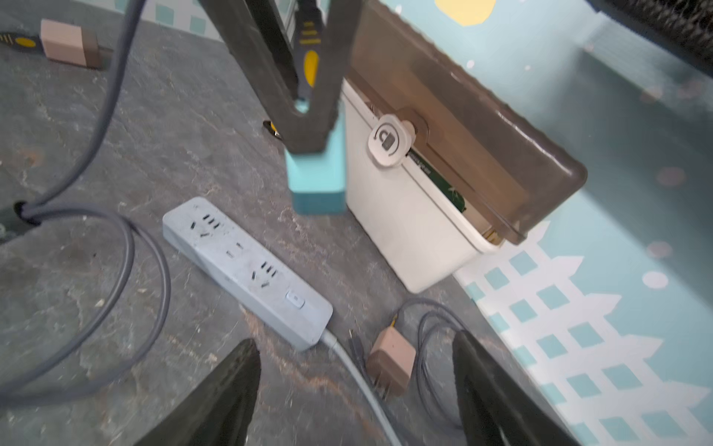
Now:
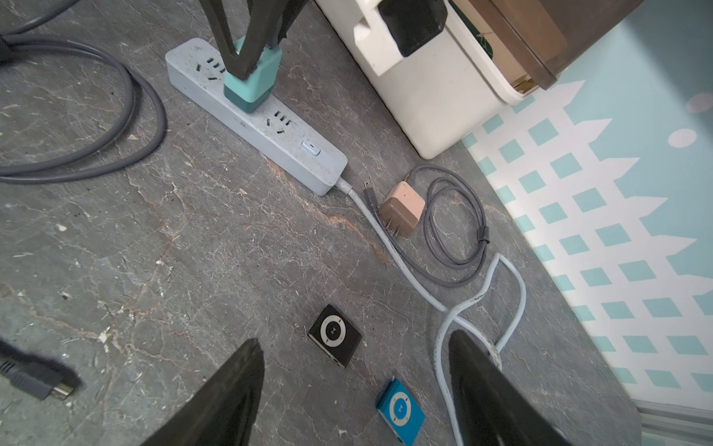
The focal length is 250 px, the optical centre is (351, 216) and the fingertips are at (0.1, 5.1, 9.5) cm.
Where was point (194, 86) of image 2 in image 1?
[184, 244]
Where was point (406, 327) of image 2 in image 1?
out of view
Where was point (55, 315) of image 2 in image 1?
out of view
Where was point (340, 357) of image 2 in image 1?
out of view
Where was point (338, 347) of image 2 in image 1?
out of view
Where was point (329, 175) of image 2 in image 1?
[312, 331]
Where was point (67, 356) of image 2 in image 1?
out of view
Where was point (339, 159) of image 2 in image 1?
[324, 310]
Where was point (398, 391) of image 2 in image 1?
out of view
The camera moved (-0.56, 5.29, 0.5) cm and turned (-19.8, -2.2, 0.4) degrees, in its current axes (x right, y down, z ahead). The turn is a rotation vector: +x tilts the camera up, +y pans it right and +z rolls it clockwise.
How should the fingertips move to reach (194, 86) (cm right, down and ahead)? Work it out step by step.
In image 1: (184, 244)
Lens distortion: small, but non-square pixels can throw off triangulation
Depth by eye ≈ 21.5 cm
Right of the camera ≈ -13.6 cm
Down from the camera ≈ -10.4 cm
Offset = (right, down, depth) - fingertips = (-13.6, -10.4, 21.5) - (0.1, 5.1, 9.5) = (-13.7, -15.5, 12.0) cm
Would closing now pinch that exact spot? no
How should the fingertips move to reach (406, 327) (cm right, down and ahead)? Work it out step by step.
In image 1: out of view, so can't triangulate
Depth by eye ≈ 25.7 cm
Right of the camera ≈ 5.7 cm
Down from the camera ≈ 10.7 cm
Offset = (right, down, depth) - fingertips = (5.7, 10.7, 25.7) - (0.1, 5.1, 9.5) = (5.6, 5.6, 16.2) cm
Would closing now pinch that exact spot? no
